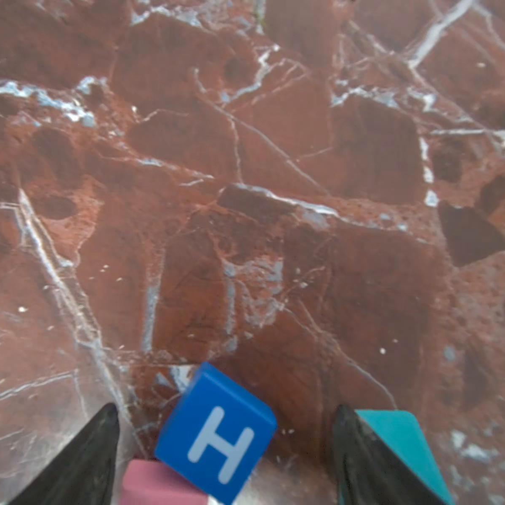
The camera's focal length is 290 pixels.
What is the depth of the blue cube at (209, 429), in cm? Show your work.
Actual size ≈ 3.2 cm
Opposite edges: (175, 408), (258, 459)
Apparent size = √((258 − 175)² + (459 − 408)²) = 97 px
Depth = focal length × actual size ÷ apparent size = 290 × 3.2 ÷ 97 = 9.6 cm
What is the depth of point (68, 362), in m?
0.107
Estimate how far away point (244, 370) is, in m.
0.109
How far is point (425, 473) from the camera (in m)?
0.101
